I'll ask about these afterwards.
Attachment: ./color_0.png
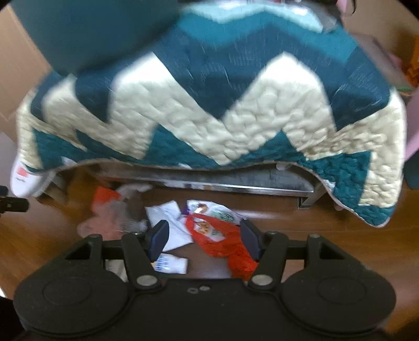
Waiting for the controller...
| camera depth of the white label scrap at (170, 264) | 0.416 m |
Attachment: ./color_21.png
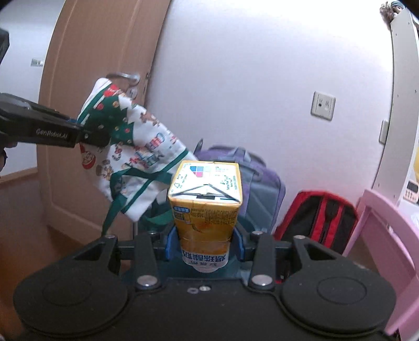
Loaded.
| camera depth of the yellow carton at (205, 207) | 0.105 m |
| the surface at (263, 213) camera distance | 0.542 m |
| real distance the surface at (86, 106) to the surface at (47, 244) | 1.309 m |
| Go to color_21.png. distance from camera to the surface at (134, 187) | 0.237 m |
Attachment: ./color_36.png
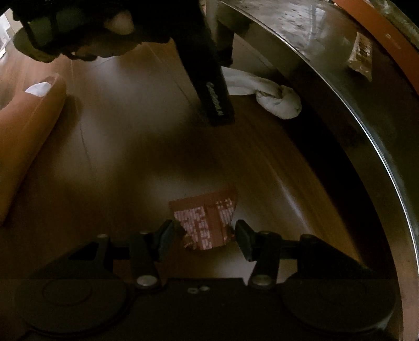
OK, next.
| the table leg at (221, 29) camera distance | 0.188 m |
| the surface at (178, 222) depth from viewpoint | 0.180 m |
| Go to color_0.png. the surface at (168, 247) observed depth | 0.444 m |
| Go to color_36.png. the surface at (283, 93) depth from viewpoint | 0.192 m |
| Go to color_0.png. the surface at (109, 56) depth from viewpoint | 0.184 m |
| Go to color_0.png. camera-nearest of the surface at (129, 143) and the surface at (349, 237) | The surface at (129, 143) |
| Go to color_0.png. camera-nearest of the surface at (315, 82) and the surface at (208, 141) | The surface at (315, 82) |
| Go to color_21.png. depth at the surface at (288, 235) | 0.623 m |
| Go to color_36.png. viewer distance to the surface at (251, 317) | 0.040 m |
